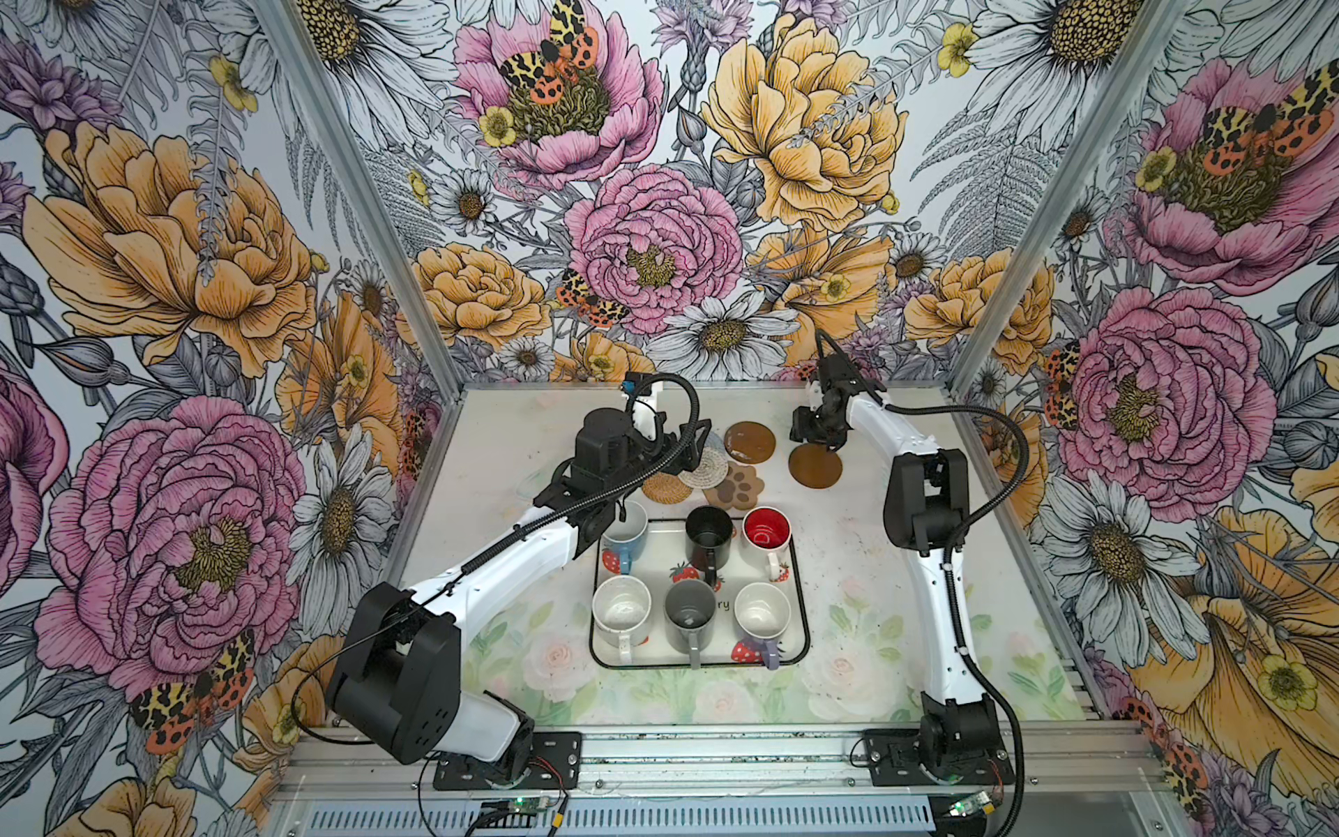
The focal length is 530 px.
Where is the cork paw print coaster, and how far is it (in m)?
(740, 487), 1.059 m
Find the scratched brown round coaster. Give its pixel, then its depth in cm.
(749, 442), 114.0 cm
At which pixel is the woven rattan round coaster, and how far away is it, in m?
(664, 487), 1.058 m
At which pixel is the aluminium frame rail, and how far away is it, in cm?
(1073, 755), 76.7 cm
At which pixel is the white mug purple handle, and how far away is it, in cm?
(761, 611), 88.9 cm
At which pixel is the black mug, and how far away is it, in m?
(708, 529), 0.935 m
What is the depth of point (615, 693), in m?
0.812
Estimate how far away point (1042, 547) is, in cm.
100.0
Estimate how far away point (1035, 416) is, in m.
1.024
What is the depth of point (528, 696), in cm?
81.1
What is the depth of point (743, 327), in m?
1.167
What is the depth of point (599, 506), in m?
0.630
